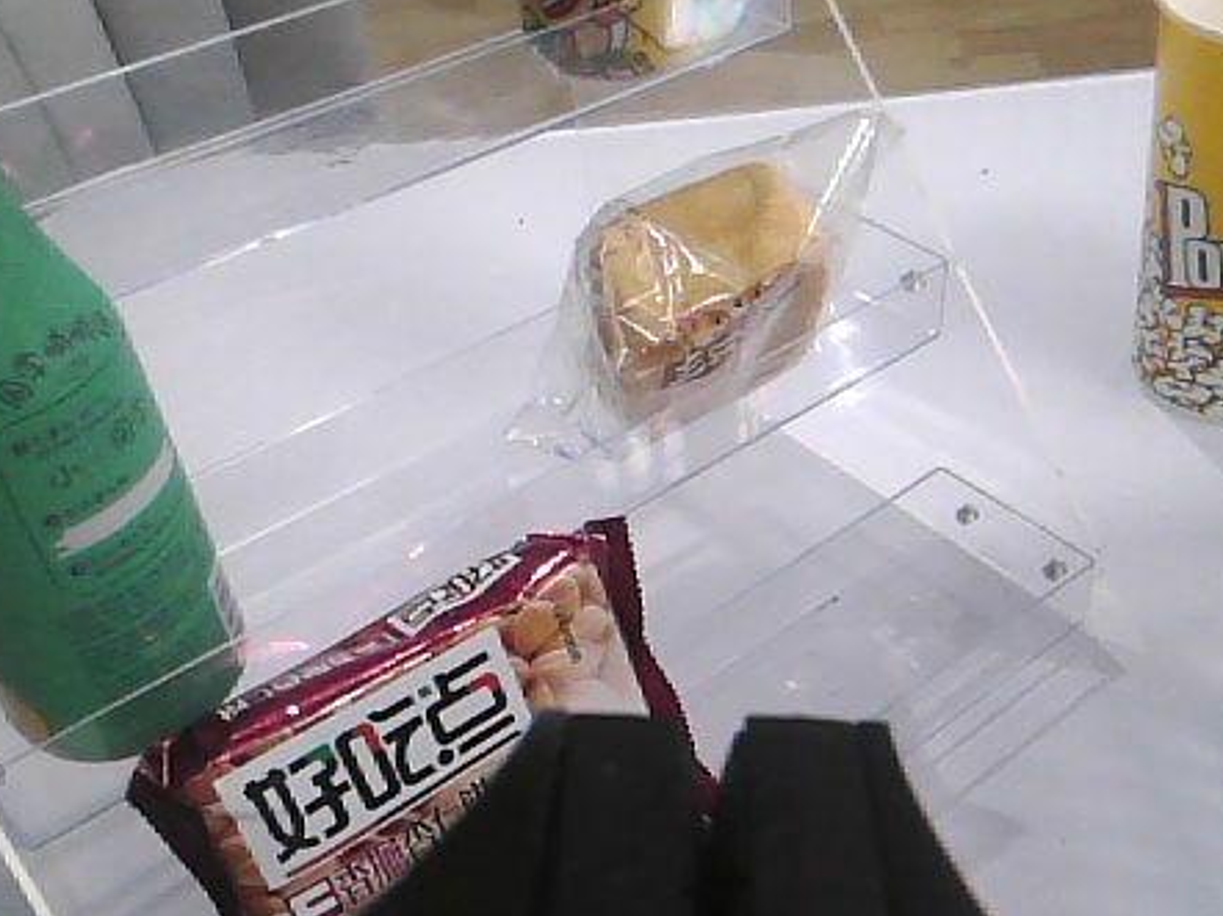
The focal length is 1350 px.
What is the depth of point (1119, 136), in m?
0.80
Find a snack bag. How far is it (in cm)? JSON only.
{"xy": [701, 283], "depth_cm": 39.9}
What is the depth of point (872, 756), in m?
0.11
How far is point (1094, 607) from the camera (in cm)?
52.1
